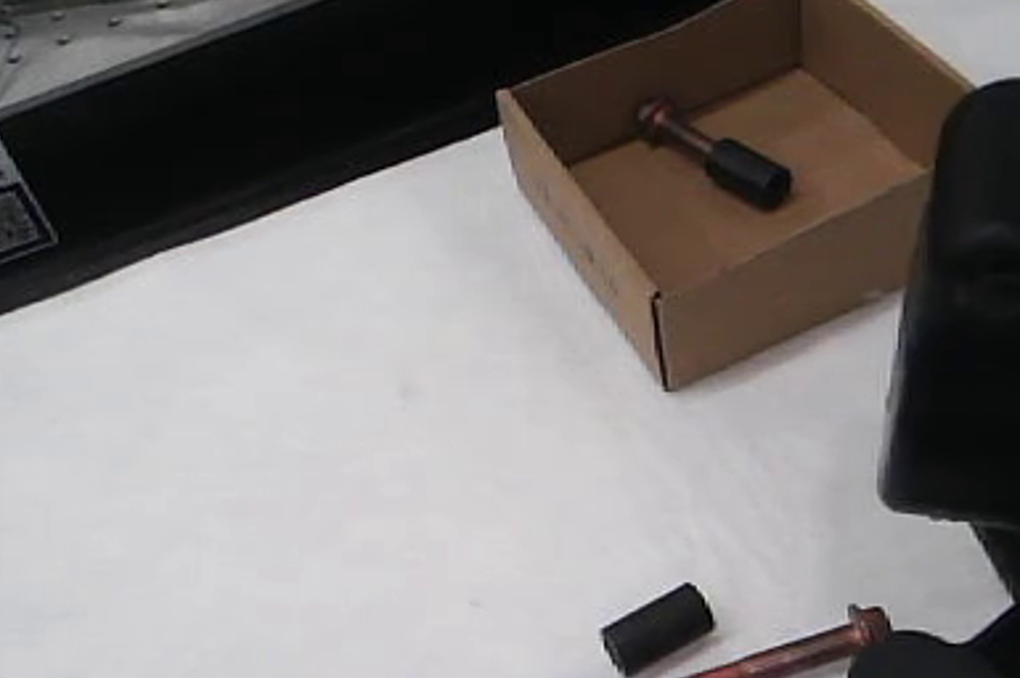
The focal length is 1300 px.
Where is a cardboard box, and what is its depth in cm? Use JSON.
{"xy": [796, 70], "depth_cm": 58.5}
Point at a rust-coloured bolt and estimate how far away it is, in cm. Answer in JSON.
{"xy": [790, 652], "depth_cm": 39.2}
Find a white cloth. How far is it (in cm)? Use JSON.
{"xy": [313, 485], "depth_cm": 48.9}
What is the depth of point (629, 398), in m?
0.486
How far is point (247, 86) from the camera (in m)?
0.623
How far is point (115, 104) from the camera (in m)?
0.610
